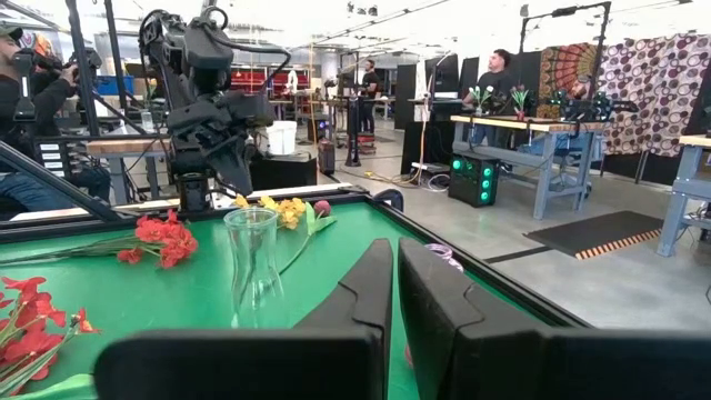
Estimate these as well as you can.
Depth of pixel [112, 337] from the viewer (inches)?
It's about 14.5 inches away.

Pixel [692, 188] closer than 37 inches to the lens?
No

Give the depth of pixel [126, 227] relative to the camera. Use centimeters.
Pixel [126, 227] sits about 66.0 centimeters away.

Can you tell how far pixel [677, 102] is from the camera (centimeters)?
Approximately 367.4 centimeters.

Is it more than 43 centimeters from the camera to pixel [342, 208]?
Yes

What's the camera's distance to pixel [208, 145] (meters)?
It's about 0.490 meters away.

